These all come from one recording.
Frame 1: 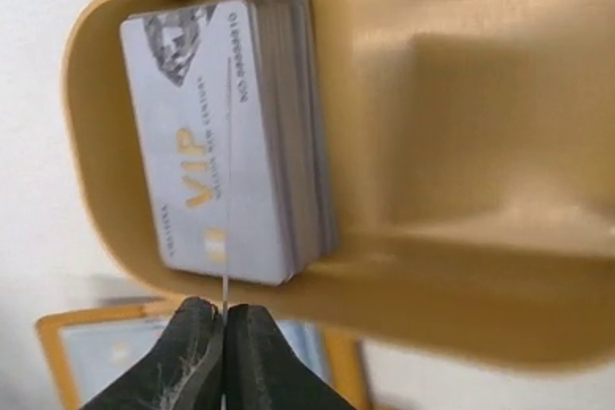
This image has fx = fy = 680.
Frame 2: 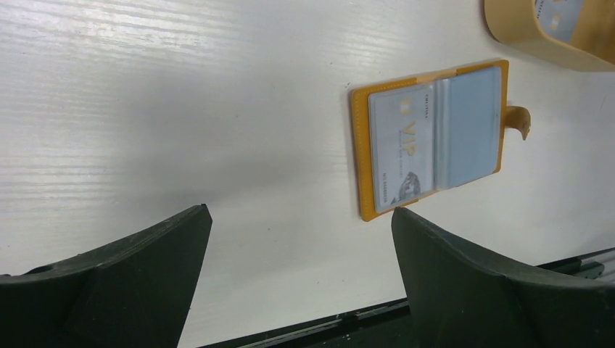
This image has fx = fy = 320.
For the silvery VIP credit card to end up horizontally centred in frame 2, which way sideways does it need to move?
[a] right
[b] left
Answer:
b
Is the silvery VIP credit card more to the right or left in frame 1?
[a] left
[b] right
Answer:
a
